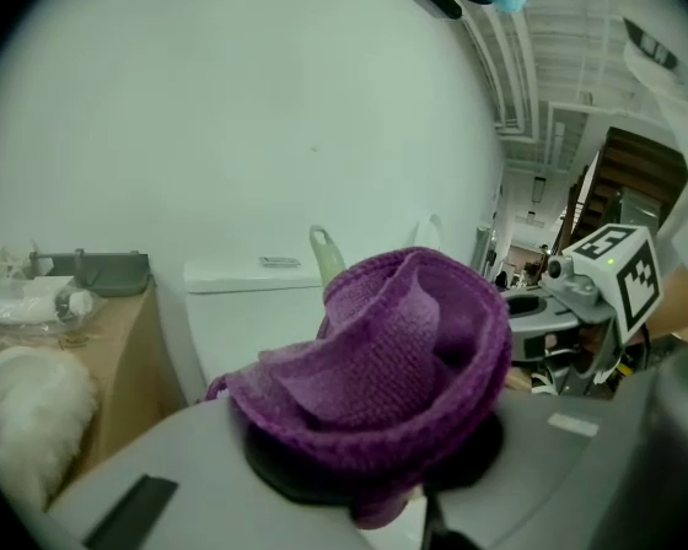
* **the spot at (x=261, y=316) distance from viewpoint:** 366 millimeters
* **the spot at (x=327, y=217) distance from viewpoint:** 650 millimeters
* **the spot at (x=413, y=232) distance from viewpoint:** 1008 millimeters
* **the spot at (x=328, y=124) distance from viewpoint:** 527 millimeters
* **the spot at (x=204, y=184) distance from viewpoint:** 392 millimeters
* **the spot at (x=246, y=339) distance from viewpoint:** 359 millimeters
